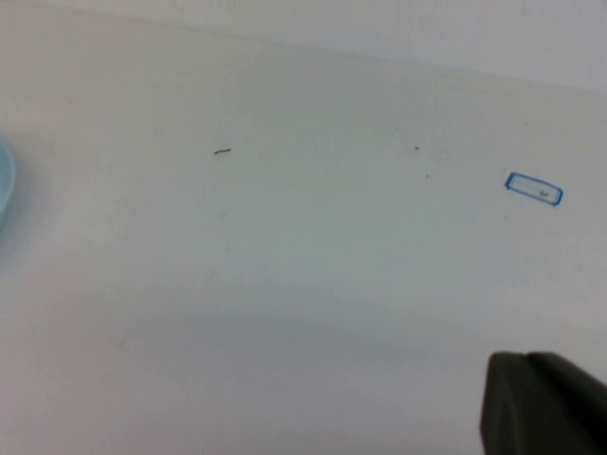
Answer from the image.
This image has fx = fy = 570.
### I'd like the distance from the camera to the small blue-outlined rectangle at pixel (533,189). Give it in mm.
I'd say 383 mm.

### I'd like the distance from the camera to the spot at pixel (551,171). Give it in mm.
I'd say 399 mm.

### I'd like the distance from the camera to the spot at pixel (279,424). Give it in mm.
I'd say 249 mm.

